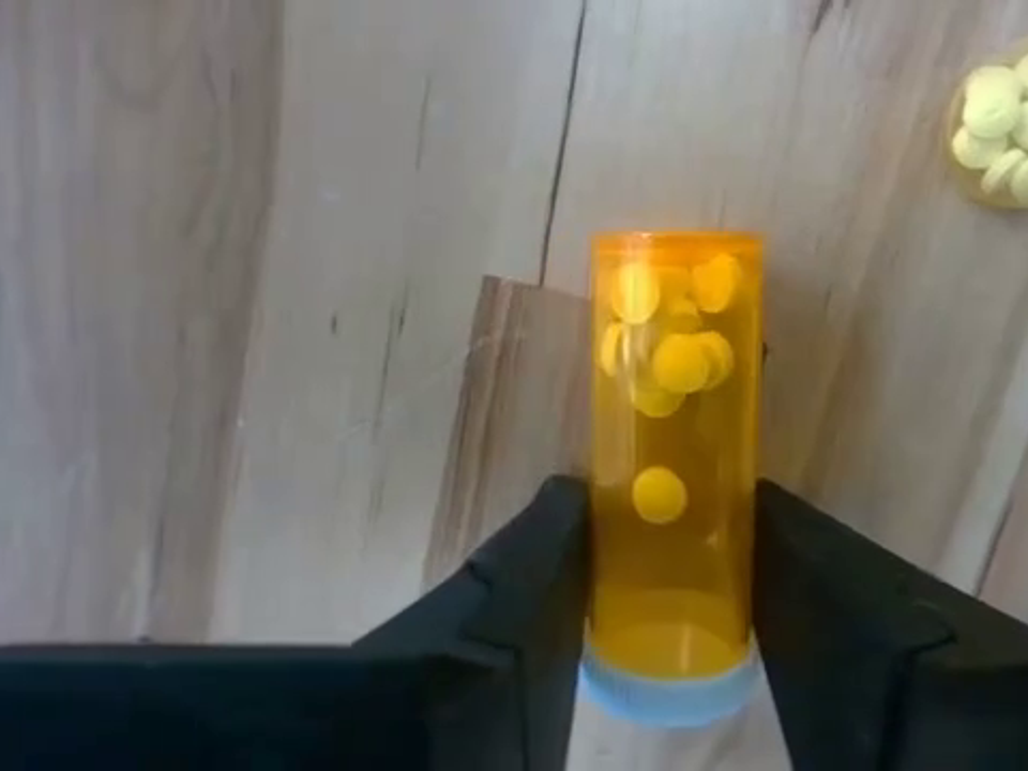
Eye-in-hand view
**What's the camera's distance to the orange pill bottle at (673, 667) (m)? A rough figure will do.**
roughly 0.09 metres

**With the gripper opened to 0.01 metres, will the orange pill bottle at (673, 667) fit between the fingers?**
no

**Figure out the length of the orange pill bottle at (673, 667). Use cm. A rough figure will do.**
roughly 6 centimetres

